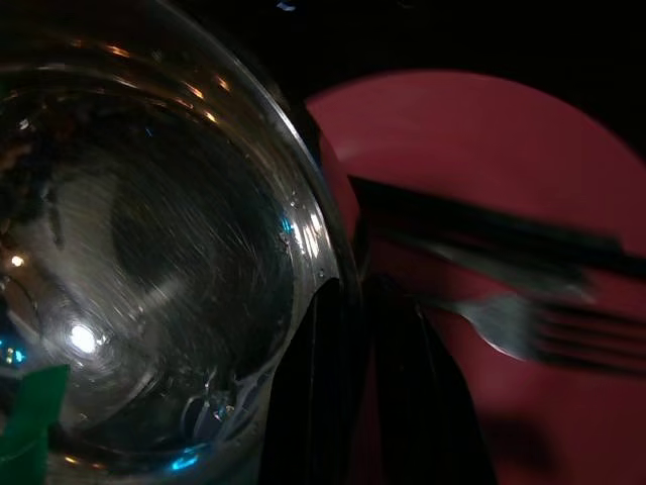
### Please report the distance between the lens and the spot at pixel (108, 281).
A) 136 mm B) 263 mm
A

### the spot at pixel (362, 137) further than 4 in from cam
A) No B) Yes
B

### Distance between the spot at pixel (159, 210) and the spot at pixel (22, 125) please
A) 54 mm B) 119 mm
A

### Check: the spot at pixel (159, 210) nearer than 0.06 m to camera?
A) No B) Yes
A

